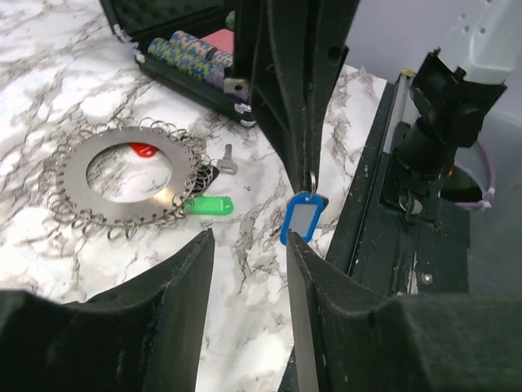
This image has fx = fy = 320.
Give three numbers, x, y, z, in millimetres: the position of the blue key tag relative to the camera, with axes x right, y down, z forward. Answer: (25, 5, 193)
